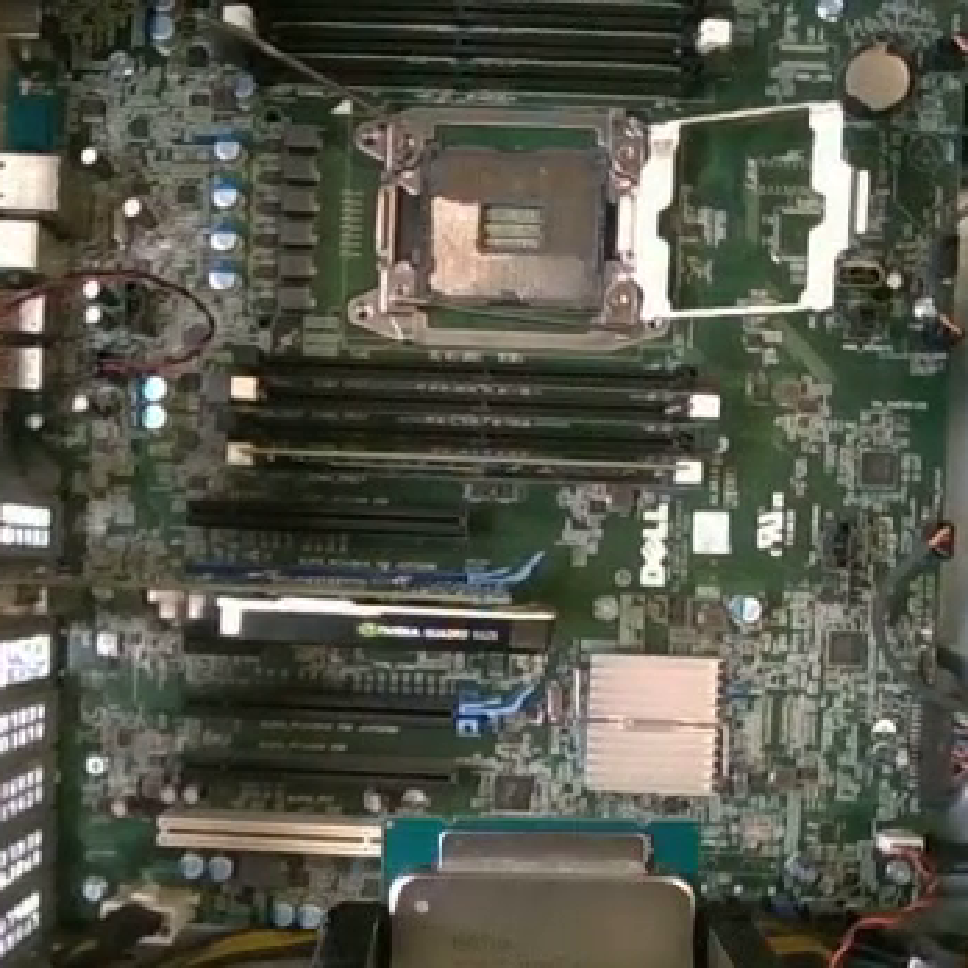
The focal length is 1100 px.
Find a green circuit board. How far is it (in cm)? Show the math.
Pixel: (524, 504)
Opposite edges: (63, 427), (945, 445)
Size in pixels = √((945 − 63)² + (445 − 427)²) = 882 px
True size ≈ 28.8 cm
Depth = focal length × true size ÷ size in pixels = 1100 × 28.8 ÷ 882 = 35.9 cm
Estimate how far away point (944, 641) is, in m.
0.373
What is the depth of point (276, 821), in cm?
34.9
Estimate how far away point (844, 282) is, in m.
0.343
